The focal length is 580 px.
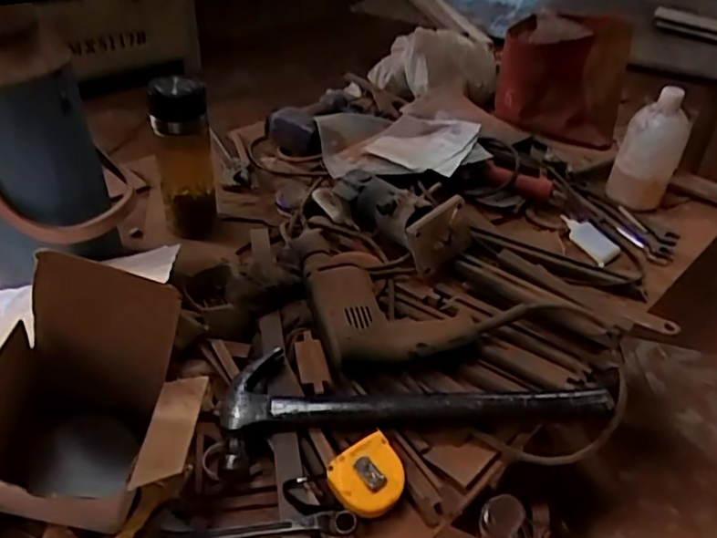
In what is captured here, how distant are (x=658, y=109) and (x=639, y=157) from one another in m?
0.078

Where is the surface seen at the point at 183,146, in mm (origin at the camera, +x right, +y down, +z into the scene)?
(-235, -165, 783)

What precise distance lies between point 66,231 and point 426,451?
457mm

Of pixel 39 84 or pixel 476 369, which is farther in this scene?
pixel 476 369

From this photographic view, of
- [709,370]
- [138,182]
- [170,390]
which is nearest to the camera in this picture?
[170,390]

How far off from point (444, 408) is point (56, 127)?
500 millimetres

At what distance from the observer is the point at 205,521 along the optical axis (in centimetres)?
54.7

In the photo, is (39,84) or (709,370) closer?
(39,84)

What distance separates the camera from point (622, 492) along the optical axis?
1.344 m

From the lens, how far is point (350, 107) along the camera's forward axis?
1.177 m

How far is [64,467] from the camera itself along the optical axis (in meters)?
0.529

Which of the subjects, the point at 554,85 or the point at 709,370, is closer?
the point at 554,85

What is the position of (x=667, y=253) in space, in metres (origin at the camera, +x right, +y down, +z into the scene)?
(0.491, -0.025, 0.924)

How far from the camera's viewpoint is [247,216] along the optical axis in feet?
2.999

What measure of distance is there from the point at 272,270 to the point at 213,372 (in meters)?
0.139

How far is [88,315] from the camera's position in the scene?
46.7 centimetres

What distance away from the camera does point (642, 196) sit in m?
1.044

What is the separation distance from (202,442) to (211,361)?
0.332 ft

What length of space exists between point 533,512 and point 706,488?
492 mm

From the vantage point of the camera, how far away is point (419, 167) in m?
0.936

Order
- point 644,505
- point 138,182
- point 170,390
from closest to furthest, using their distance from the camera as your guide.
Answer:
point 170,390, point 138,182, point 644,505

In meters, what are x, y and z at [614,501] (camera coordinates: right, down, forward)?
(0.585, 0.533, 1.329)

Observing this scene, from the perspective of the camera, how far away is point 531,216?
0.985 meters
